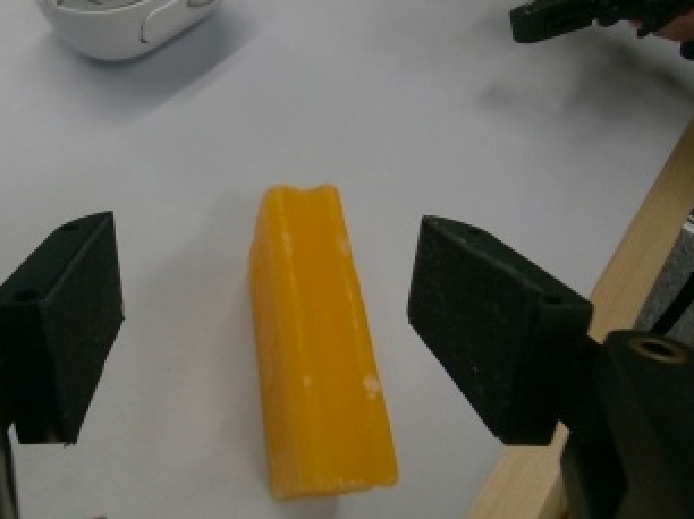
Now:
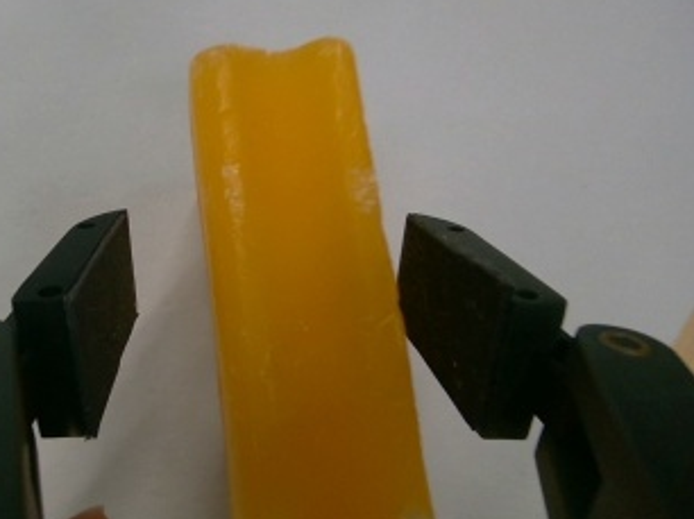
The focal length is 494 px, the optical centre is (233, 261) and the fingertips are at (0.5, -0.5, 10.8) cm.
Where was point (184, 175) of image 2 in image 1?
[240, 264]
